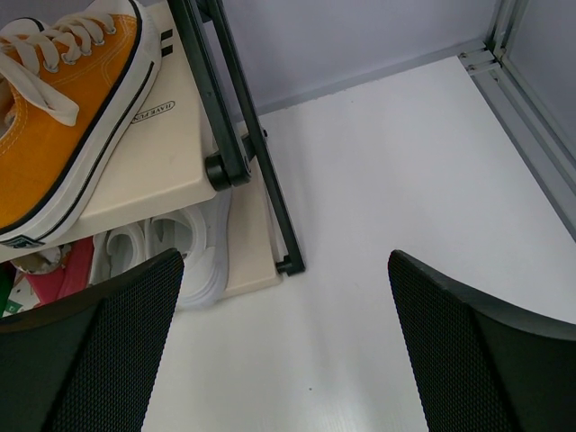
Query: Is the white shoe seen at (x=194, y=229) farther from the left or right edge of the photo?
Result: Right.
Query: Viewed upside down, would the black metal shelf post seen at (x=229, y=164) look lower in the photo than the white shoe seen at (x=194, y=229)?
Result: Yes.
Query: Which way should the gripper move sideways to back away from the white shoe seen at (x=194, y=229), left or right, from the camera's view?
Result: Right.
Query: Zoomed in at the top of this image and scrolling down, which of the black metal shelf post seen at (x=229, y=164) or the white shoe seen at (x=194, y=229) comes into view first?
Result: The black metal shelf post.
